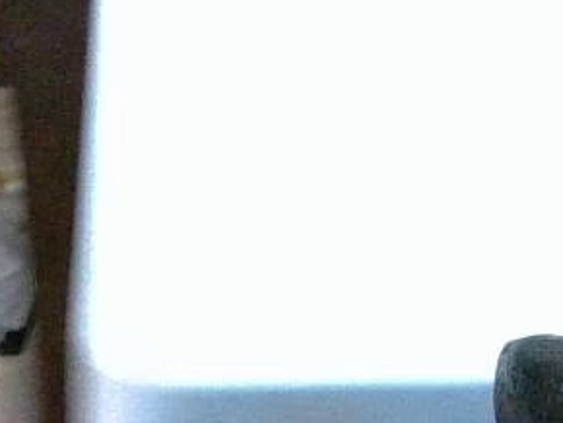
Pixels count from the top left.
I want to know how far the point at [204, 328] is from the camera.
Answer:
159mm.
I want to know how far the point at [513, 398] is from the camera.
Answer:
98mm.
I want to know how far the point at [132, 224] is from the camera.
Answer:
190mm.
I want to know how far the point at [101, 365] is from the camera.
Answer:
163mm.
I want to know how far the point at [144, 396] is from the camera.
Answer:
163mm.
I want to know how far the point at [231, 24] is from the camera.
Answer:
367mm.
Can you measure the point at [513, 398] to the point at [132, 224]?
Answer:
114mm.
Report the depth value at the point at [210, 150].
Answer:
238mm.
